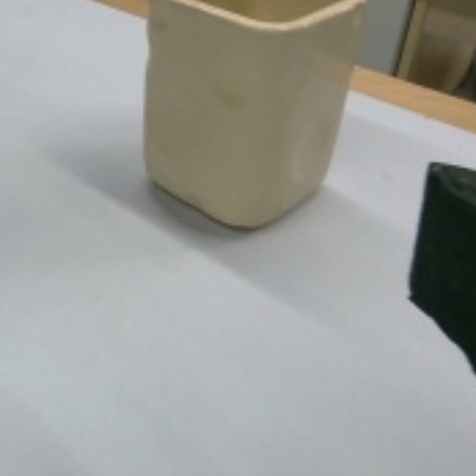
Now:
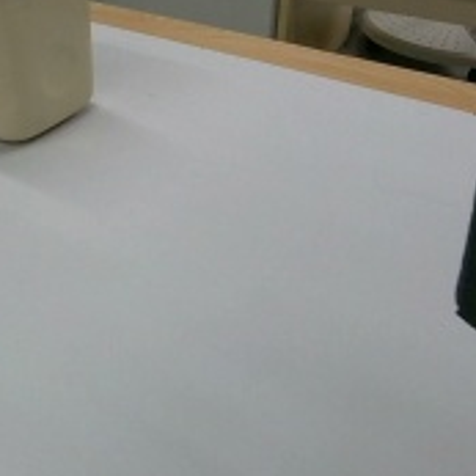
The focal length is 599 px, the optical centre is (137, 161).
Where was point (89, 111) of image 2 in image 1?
[321, 194]
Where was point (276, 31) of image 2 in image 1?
[397, 68]
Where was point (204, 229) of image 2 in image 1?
out of view
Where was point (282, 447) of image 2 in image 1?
out of view
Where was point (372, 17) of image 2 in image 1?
out of view
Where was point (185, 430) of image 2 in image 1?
out of view
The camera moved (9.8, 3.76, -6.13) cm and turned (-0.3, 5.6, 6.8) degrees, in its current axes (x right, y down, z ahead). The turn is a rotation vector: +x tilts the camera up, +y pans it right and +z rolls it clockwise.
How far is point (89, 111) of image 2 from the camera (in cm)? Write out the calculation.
Same point in image 1: (321, 194)
Lens distortion: small
Corrected for the turn = (321, 194) rotated by (0.3, -5.6, -6.8) degrees = (261, 172)
Disparity in x = 261 − 89 = 172 px
Pixels from centre = 261 − 137 = 124 px
Depth = (focal length × move right − pixels from centre × move ahead) / disparity = (599 × 9.8 − 124 × (-6.13)) / 172 = (5870.2 − (-760.12)) / 172 = 6630.32 / 172 = 38.5 cm
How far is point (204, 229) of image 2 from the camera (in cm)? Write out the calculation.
Same point in image 1: out of view, so can't triangulate
Depth ≈ 28.7 cm
